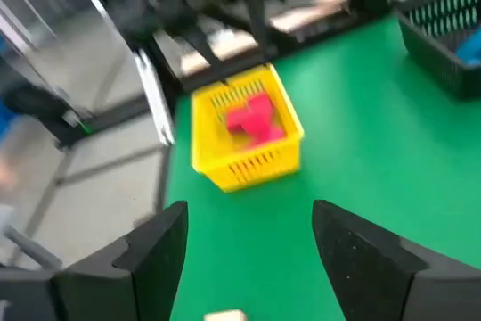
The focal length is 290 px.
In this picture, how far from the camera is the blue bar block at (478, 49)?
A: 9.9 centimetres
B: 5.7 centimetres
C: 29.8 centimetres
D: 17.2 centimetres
C
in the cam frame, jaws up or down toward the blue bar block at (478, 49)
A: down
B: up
B
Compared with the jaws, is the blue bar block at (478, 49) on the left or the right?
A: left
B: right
B
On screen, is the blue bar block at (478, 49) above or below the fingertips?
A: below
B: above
B
